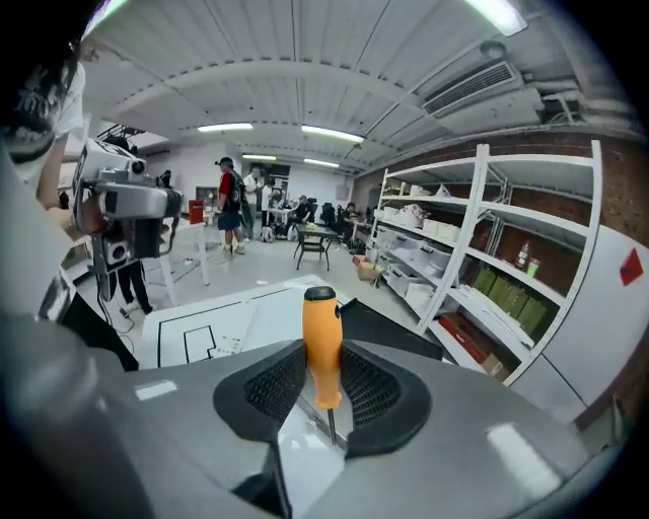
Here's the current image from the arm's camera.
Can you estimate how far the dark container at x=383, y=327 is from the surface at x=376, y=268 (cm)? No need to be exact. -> 238 centimeters.
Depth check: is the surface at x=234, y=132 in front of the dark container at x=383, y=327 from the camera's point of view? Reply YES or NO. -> NO.
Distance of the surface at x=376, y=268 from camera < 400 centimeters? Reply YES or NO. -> YES.
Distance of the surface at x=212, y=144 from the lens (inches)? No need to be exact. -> 141 inches.
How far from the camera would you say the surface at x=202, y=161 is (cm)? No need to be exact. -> 368 centimeters.
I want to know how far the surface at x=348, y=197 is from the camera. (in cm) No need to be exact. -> 573 centimeters.
